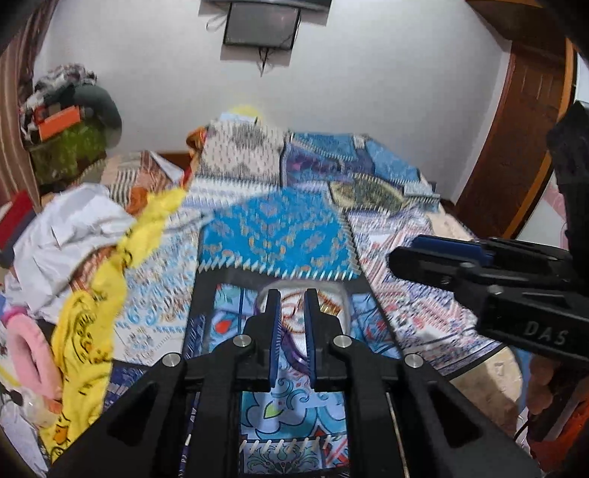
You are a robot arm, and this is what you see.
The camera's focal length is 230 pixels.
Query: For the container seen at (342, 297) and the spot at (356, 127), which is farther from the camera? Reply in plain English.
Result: It would be the spot at (356, 127).
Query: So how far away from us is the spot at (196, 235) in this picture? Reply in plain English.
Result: Somewhere near 11.4 inches.
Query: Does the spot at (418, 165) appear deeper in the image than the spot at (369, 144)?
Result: Yes.
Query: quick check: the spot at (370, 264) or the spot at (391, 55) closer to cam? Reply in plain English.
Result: The spot at (370, 264) is nearer the lens.
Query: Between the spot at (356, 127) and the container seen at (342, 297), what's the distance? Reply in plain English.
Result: roughly 59.2 inches
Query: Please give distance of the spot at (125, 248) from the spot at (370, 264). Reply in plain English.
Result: ~16.0 inches
